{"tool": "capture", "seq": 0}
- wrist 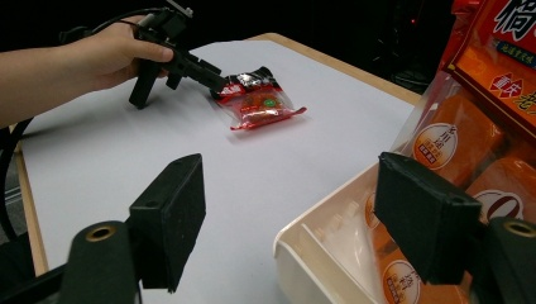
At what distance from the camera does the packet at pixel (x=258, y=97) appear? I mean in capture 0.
Depth: 42.2 cm.

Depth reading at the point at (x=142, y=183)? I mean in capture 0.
About 32.3 cm.

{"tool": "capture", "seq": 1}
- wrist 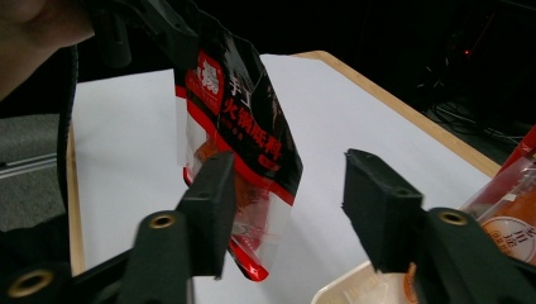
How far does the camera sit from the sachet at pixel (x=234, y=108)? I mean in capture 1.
I'd say 14.0 cm.

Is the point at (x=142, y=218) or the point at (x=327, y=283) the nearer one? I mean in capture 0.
The point at (x=142, y=218) is closer to the camera.

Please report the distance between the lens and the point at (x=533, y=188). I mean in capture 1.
That's 18.5 cm.

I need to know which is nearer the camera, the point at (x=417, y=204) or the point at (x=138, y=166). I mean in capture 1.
That's the point at (x=417, y=204).

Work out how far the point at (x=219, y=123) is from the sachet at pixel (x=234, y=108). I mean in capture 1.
1.7 cm

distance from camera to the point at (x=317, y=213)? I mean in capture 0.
The point at (x=317, y=213) sits about 23.7 cm away.

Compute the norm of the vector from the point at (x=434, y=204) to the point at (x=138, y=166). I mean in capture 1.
Just about 38.3 cm.

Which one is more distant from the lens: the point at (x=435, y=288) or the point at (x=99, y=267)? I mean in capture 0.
The point at (x=435, y=288) sits farther back.

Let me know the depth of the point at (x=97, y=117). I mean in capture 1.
Maybe 42.4 cm.

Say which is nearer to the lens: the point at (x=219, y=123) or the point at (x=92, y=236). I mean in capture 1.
The closer one is the point at (x=219, y=123).

